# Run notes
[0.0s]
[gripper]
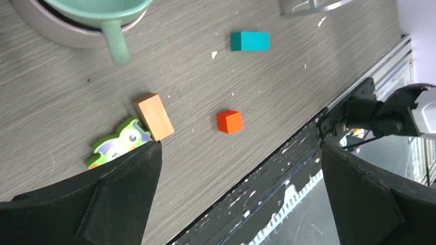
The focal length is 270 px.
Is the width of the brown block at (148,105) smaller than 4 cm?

Yes.

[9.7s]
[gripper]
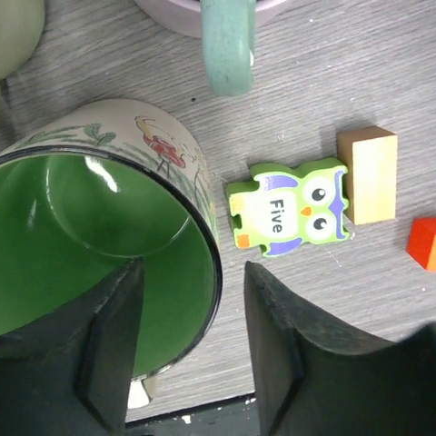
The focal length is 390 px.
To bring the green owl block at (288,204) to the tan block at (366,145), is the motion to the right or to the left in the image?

Right.

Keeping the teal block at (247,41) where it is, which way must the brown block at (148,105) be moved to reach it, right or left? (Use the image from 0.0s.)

Right.

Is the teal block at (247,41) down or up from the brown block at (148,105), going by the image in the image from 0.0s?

Up.

